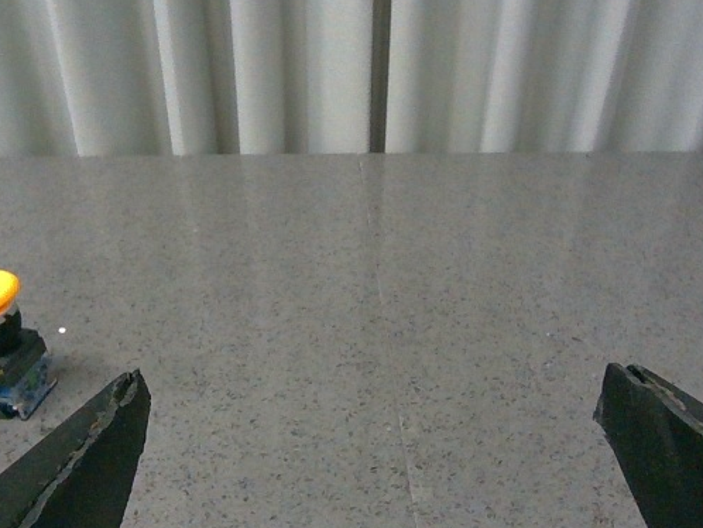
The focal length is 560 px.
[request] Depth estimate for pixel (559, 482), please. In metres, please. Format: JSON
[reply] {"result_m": 0.281}
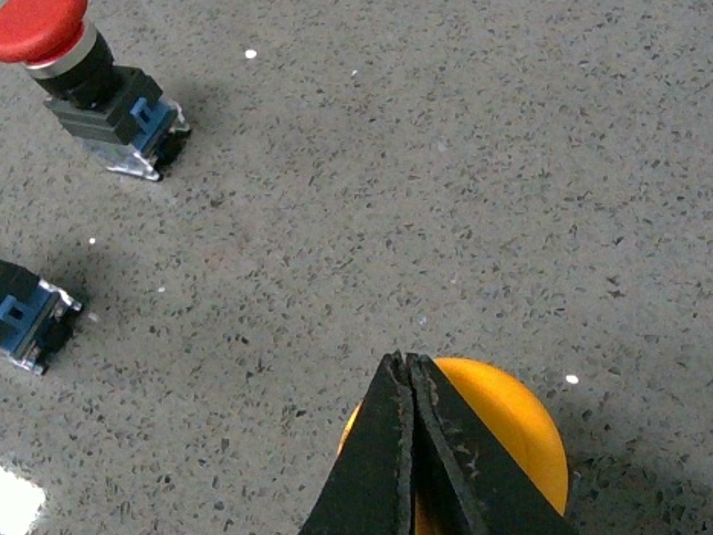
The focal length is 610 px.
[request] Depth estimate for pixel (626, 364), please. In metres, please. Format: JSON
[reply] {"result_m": 0.175}
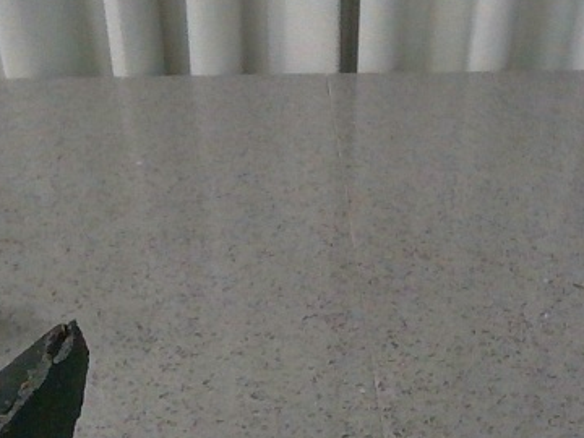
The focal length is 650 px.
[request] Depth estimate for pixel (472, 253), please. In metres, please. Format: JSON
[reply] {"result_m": 0.398}
